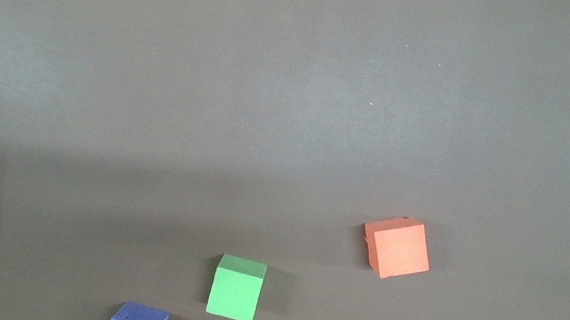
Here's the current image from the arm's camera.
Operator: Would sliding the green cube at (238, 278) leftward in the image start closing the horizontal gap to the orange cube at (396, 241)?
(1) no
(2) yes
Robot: (1) no
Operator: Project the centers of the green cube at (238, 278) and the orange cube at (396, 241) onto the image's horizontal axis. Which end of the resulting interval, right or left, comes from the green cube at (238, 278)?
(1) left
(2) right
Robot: (1) left
